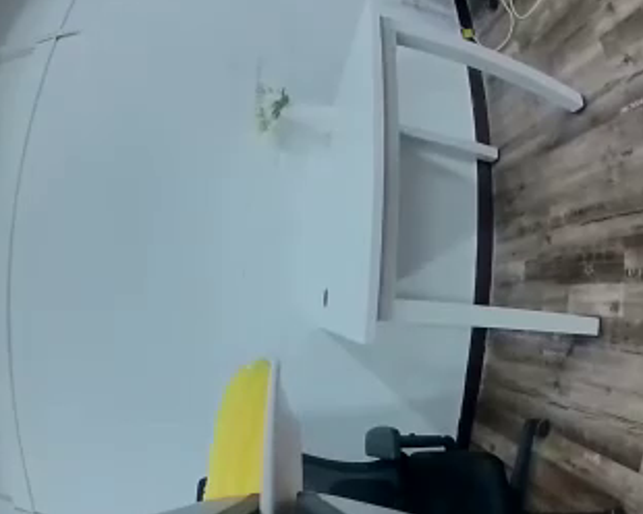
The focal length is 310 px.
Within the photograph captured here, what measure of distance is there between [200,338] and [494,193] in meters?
1.53

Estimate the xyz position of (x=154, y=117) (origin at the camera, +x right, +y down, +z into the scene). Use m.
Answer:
(-0.720, -0.666, 1.306)

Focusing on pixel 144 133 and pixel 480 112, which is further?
pixel 480 112

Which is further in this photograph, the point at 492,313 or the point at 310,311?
the point at 310,311

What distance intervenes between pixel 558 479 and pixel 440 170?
1356mm

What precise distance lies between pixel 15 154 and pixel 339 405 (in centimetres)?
199.5

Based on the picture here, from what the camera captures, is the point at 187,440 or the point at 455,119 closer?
the point at 187,440

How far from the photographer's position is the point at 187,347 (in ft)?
3.86

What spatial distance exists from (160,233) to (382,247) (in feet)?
3.14

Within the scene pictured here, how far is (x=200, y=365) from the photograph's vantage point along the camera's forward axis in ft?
3.85

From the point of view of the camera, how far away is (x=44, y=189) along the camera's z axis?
3.837 ft

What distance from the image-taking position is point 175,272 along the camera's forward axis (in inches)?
47.91

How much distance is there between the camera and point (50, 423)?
3.240ft

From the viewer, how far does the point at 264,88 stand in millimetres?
1245

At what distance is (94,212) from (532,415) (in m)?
1.99

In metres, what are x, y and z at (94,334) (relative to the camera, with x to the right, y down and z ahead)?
(-0.973, 0.289, 1.110)

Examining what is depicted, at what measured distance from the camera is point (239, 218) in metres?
1.29

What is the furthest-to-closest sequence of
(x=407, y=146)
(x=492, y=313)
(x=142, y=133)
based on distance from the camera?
(x=407, y=146) > (x=142, y=133) > (x=492, y=313)

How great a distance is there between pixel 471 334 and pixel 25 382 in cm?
214.5

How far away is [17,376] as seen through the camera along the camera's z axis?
99.8 centimetres

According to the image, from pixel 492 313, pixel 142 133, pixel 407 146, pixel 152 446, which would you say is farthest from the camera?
pixel 407 146

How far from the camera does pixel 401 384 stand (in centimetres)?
131.4

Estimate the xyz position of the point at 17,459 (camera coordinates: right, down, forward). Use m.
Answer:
(-1.511, 0.907, 0.900)
